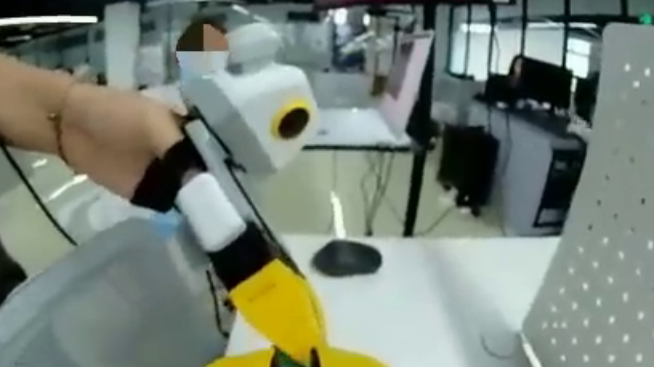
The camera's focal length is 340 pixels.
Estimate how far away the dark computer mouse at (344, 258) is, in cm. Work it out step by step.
Physical size ≈ 9.8 cm
Edge pixels: (313, 258), (380, 258)
Size in the image = 380 - 313 = 67 px
Distance = focal length * physical size / size in the image = 340 * 9.8 / 67 = 49.7 cm
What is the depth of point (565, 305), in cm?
25.7
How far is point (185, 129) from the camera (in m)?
0.18
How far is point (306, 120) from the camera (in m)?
0.21
